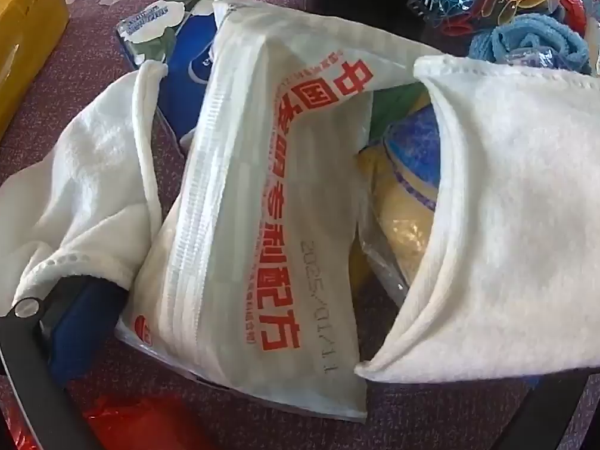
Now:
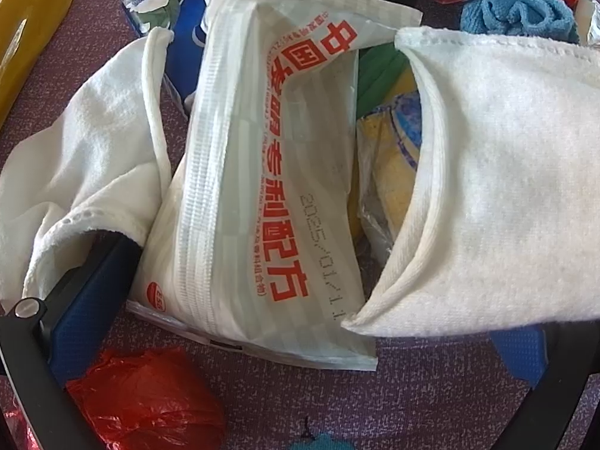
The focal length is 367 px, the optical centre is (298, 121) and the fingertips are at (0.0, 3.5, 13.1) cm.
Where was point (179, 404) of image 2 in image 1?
out of view
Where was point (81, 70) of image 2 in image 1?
[74, 101]
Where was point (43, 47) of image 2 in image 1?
[36, 74]
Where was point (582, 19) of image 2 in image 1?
[591, 47]
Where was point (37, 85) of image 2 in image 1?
[29, 114]
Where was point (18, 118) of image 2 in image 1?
[10, 148]
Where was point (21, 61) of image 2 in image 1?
[14, 87]
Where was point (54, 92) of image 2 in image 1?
[46, 122]
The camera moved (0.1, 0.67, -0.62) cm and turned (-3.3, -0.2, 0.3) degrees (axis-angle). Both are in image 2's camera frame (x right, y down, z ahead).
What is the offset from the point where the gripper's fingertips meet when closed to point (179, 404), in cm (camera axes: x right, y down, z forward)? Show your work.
Same point in image 1: out of view, so can't triangulate
Estimated depth ≈ 6.7 cm
Right of the camera ≈ -3.0 cm
Down from the camera ≈ 7.0 cm
From the fingertips = (right, down, depth) - fingertips = (-3.0, 7.0, 6.7) - (0.0, 3.5, 13.1) = (-3.0, 3.5, -6.4) cm
Between the fingers? no
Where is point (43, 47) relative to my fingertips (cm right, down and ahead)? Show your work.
Same point in image 1: (36, 74)
Lens distortion: too large to triangulate
Estimated depth ≈ 16.0 cm
Right of the camera ≈ -13.7 cm
Down from the camera ≈ -4.0 cm
From the fingertips = (right, down, depth) - fingertips = (-13.7, -4.0, 16.0) - (0.0, 3.5, 13.1) = (-13.7, -7.5, 2.9) cm
Between the fingers? no
